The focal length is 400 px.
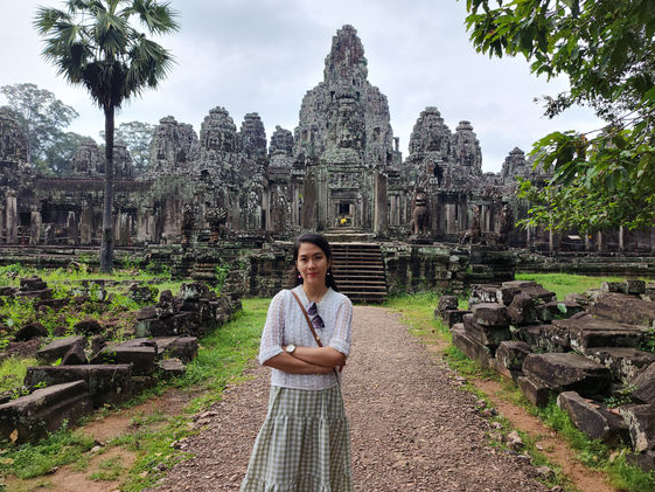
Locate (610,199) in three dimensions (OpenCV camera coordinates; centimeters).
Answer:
(472, -78, 649)

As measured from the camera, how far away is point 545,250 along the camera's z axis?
864 inches

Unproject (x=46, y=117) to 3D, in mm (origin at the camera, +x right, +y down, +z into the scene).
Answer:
(-31250, -14293, 45727)

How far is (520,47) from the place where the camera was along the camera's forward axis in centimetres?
283

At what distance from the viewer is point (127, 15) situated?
15101 millimetres

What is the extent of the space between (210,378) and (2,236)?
2552 centimetres

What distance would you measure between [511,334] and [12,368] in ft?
21.4

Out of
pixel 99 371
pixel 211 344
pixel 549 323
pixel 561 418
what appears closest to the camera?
pixel 561 418

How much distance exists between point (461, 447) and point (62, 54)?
17559 mm

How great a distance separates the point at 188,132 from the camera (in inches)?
1548

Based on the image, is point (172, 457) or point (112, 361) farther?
point (112, 361)

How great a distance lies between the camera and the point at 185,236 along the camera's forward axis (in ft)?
52.8

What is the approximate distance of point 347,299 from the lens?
6.86 ft

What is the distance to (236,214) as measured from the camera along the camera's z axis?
24226mm

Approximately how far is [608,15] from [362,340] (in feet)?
19.0

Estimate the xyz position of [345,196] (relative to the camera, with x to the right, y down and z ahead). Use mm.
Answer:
(967, -2650, 21601)

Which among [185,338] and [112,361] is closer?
[112,361]

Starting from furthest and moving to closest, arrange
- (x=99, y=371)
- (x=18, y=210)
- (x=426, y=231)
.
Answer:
(x=18, y=210) > (x=426, y=231) > (x=99, y=371)

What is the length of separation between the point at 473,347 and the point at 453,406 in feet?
6.48

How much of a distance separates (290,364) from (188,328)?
5628mm

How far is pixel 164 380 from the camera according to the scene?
510 centimetres

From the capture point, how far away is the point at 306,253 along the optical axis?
6.84ft
